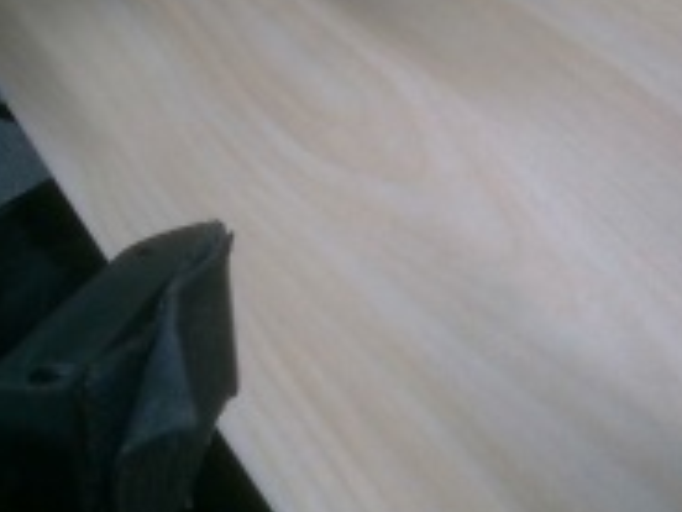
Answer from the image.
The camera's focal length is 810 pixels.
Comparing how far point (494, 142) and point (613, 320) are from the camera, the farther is point (494, 142).
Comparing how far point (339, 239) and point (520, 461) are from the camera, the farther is point (339, 239).
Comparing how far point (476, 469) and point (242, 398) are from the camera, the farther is point (242, 398).
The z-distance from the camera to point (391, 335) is 15.7 centimetres.
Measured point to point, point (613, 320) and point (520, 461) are 3.0 centimetres apart.
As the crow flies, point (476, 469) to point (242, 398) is 4.8 centimetres.
